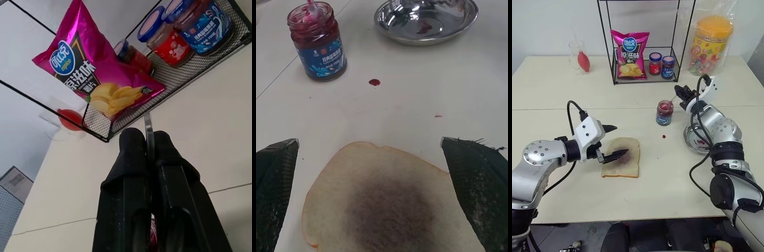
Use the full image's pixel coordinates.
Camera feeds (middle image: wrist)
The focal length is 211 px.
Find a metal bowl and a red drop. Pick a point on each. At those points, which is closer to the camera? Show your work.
Metal bowl: at (426, 19), depth ≈ 31.6 cm
Red drop: at (374, 82), depth ≈ 25.8 cm
Depths: 25.8 < 31.6
Answer: red drop
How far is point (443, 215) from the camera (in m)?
0.147
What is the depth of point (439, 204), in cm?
15.2
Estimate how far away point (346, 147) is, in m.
0.199
